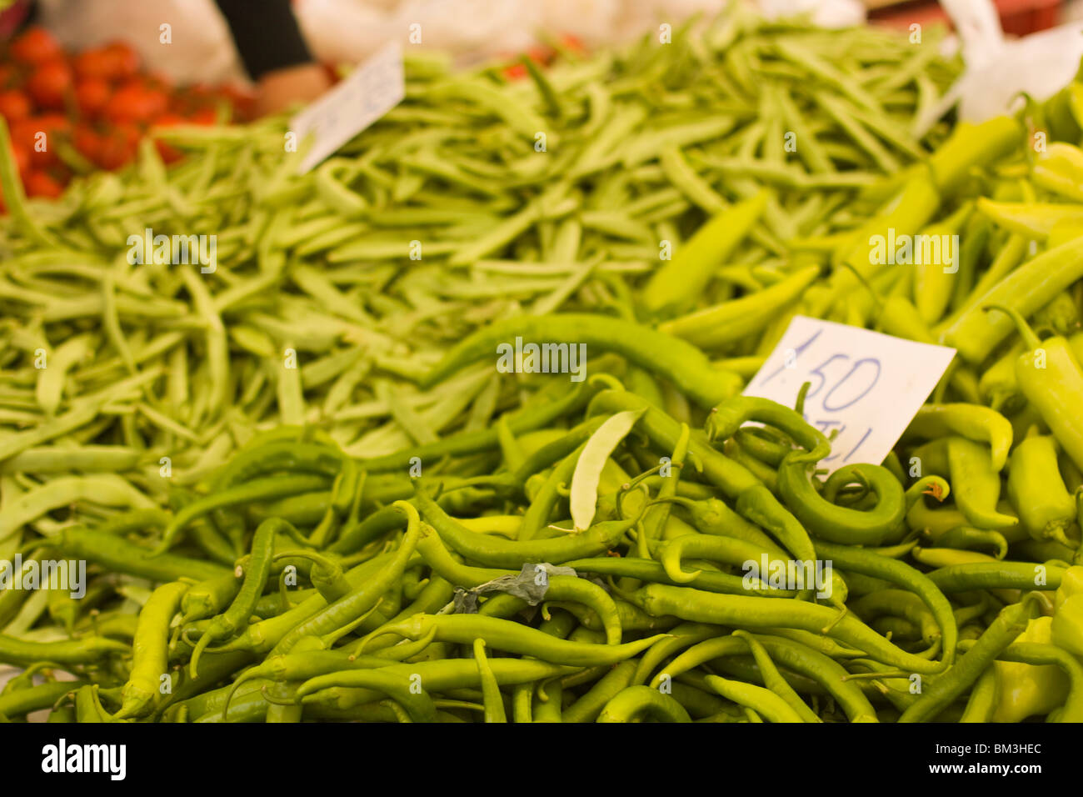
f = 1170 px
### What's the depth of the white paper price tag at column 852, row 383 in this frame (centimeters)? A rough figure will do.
74

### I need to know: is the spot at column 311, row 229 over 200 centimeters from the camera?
Nope.

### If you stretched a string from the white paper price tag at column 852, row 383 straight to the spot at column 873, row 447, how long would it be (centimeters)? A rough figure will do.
5

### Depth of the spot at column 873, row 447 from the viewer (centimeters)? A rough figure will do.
70

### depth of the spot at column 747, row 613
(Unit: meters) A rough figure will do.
0.61

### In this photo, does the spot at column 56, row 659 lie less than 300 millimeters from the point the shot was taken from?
Nope.

